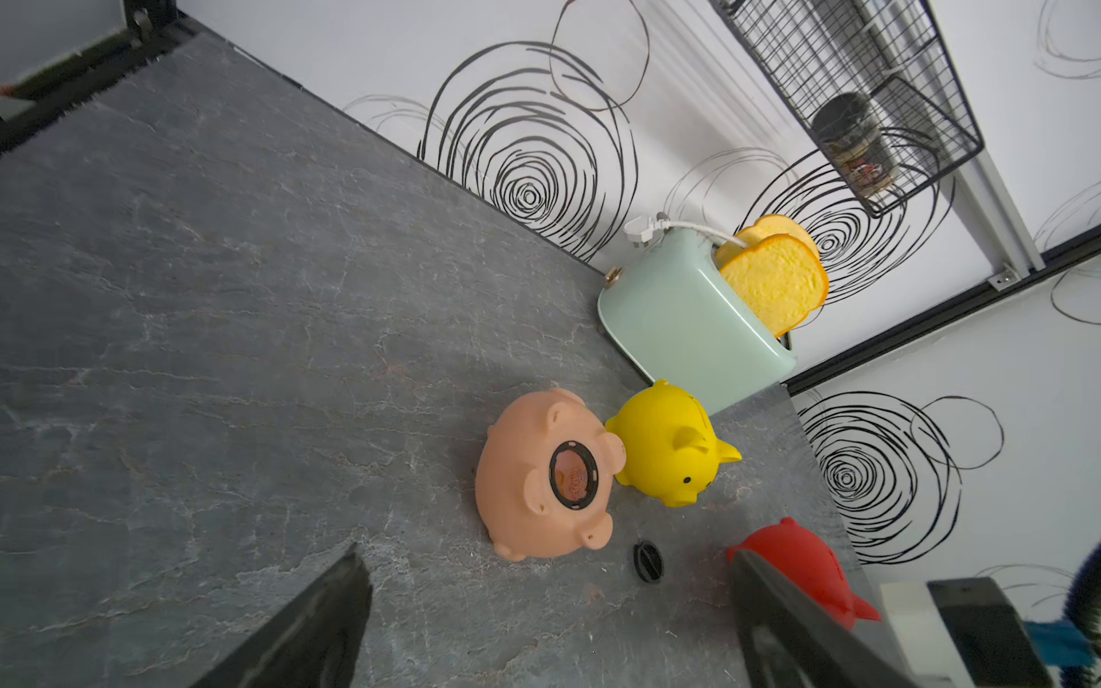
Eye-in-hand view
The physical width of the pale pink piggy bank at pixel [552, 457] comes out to 11.2 centimeters.
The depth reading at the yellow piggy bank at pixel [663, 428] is 38.6 centimeters.
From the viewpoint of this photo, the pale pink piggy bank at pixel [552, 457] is 26.7 centimeters away.
